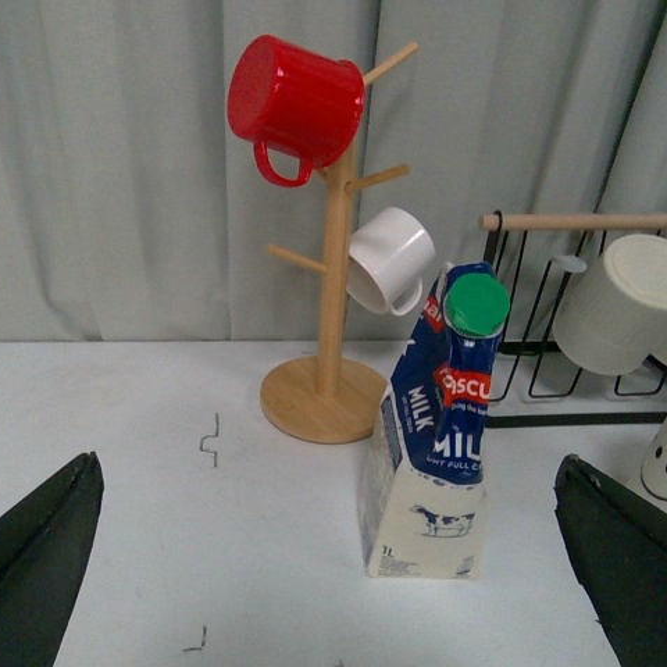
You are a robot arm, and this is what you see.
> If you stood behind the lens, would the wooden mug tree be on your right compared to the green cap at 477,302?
no
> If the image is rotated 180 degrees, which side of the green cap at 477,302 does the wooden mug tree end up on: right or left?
right
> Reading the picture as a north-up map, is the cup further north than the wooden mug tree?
yes
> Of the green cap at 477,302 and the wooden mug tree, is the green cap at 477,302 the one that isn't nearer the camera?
no
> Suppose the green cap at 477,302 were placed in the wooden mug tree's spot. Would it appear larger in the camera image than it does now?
no
